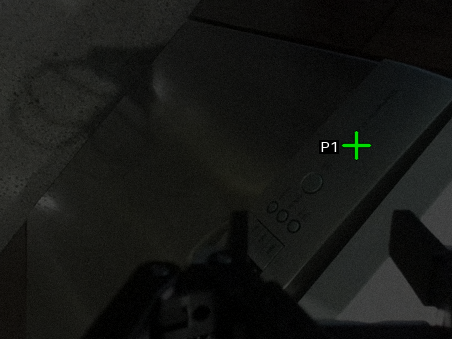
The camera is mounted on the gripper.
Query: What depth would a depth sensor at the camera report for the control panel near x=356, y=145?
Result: approximately 364 mm
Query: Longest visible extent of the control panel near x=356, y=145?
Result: approximately 231 mm
